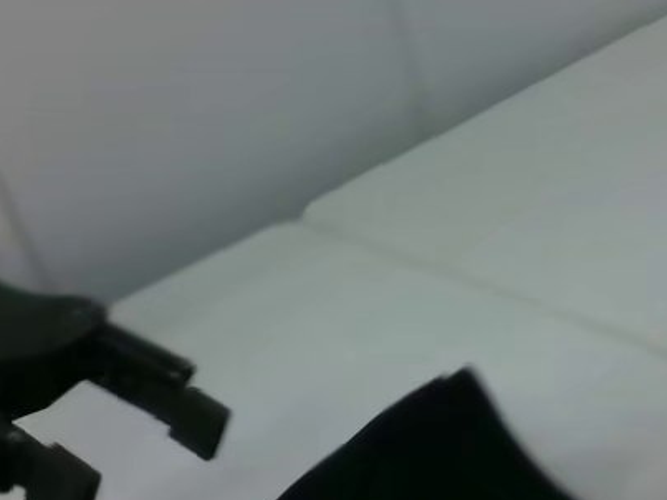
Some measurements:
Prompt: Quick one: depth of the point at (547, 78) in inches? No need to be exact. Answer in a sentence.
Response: The depth is 40 inches.

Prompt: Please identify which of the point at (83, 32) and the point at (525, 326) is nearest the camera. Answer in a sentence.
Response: The nearer one is the point at (525, 326).

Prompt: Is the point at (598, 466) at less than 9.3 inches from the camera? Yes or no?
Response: No

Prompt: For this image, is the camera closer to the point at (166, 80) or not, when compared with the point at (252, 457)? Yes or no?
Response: No

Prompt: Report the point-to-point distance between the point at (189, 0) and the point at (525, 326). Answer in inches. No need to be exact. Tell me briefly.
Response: Looks like 17 inches.

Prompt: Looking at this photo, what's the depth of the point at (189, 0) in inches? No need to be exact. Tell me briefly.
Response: Depth: 33 inches.

